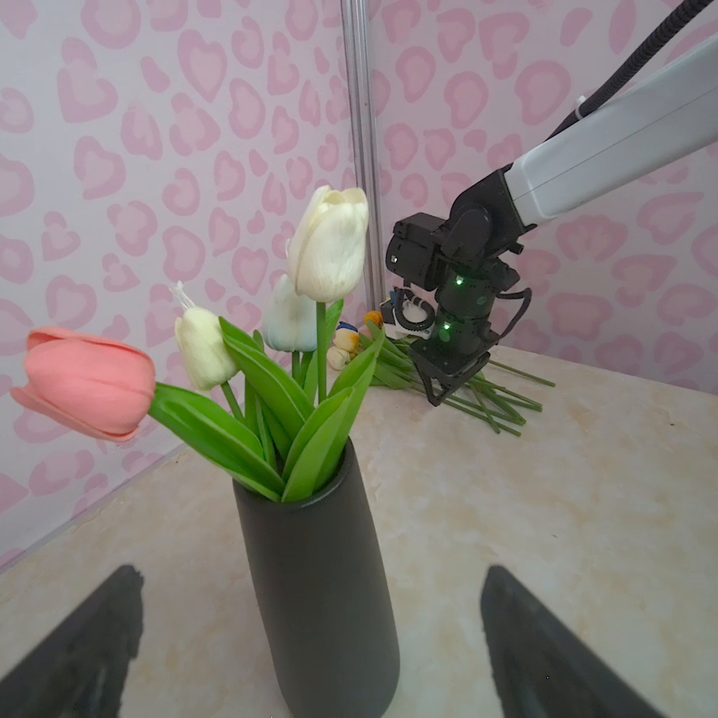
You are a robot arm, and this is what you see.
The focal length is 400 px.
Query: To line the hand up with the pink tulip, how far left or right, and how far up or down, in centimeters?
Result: 7.2 to the left, 1.9 up
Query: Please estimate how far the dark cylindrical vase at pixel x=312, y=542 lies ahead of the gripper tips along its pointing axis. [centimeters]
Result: 8.5
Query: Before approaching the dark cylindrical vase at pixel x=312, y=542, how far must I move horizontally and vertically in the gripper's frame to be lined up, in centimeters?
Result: 0.5 to the right, 8.6 down
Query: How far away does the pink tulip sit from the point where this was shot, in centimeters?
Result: 13.5
